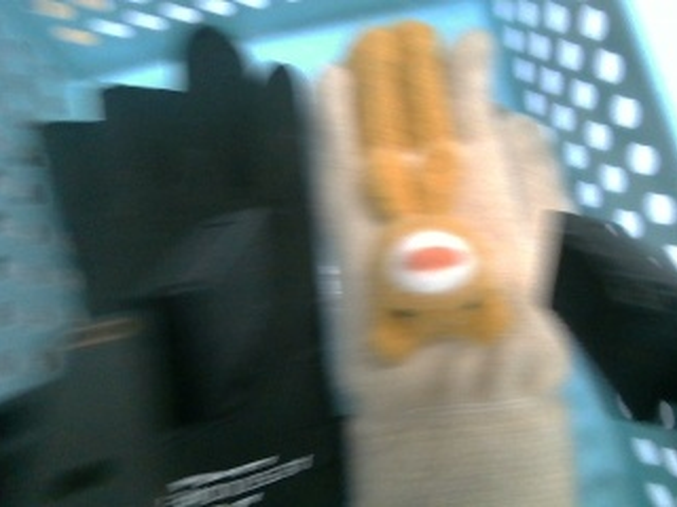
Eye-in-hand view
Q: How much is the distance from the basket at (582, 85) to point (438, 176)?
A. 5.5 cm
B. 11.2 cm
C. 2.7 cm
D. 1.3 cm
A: A
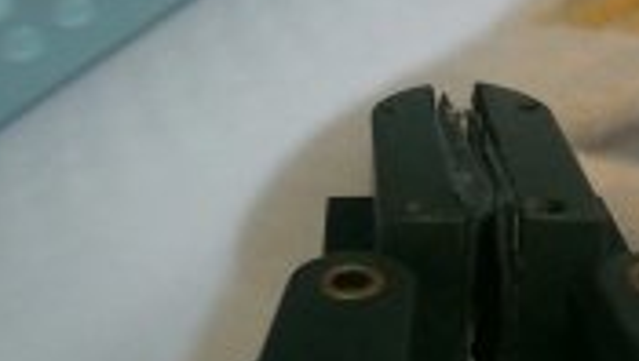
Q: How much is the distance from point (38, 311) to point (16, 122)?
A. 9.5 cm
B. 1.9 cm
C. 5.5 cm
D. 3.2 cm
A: C
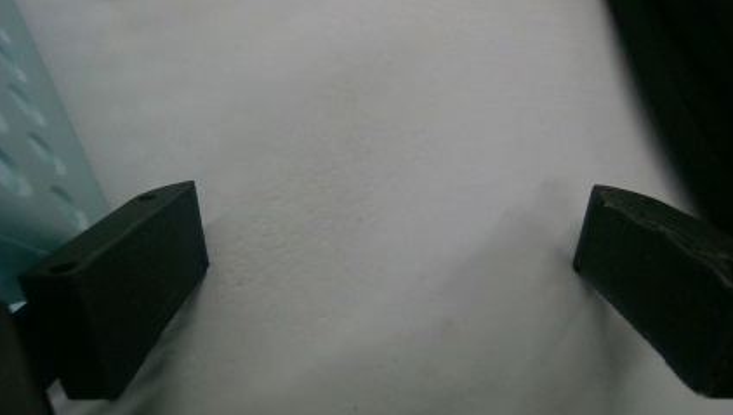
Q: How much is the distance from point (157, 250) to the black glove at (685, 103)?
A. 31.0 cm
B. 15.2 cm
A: B
